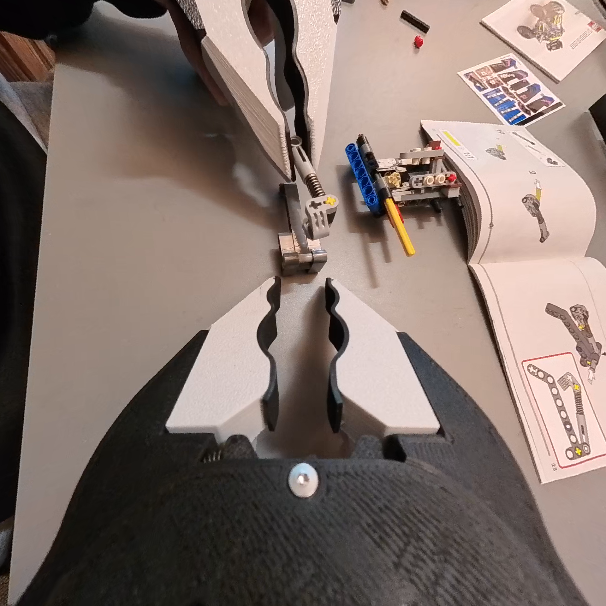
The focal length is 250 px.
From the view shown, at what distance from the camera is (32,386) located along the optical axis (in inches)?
4.83

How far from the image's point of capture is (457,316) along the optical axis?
0.552ft

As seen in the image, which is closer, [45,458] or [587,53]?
[45,458]

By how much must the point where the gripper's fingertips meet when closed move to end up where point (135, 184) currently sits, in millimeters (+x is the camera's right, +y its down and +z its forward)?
(-106, -61, 8)

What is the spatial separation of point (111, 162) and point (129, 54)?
98mm

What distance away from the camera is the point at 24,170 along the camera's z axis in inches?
6.56

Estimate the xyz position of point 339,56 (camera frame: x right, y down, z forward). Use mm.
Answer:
(32, -216, 223)

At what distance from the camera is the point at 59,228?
0.146 m

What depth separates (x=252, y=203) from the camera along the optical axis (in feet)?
0.556

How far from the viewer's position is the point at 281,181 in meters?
0.178

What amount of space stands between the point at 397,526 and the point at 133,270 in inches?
6.41

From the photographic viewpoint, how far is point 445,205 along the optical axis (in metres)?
0.193

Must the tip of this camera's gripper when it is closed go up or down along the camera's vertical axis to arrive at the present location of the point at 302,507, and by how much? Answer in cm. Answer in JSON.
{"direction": "down", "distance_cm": 5.1}

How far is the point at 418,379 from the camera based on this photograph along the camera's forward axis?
75mm

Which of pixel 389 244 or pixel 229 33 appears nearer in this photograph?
pixel 229 33

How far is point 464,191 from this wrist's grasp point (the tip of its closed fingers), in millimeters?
132

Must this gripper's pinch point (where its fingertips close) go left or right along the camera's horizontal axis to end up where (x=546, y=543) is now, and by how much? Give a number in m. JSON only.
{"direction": "right", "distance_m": 0.043}

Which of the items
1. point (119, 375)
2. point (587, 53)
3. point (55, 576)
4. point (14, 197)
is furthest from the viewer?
point (587, 53)

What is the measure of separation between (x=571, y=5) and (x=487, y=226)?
14.72 inches

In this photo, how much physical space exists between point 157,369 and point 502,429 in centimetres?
19.9

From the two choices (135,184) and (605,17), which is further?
(605,17)

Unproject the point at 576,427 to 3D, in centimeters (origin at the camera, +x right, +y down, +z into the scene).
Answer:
(16.8, 7.6, 15.6)

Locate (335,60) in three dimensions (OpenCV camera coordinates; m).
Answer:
(0.029, -0.211, 0.221)

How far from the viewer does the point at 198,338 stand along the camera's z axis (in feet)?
0.294

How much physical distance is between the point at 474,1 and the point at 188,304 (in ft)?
1.445

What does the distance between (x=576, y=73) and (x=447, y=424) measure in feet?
1.396

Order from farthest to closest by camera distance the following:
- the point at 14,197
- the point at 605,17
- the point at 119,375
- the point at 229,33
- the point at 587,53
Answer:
the point at 605,17 → the point at 587,53 → the point at 14,197 → the point at 119,375 → the point at 229,33
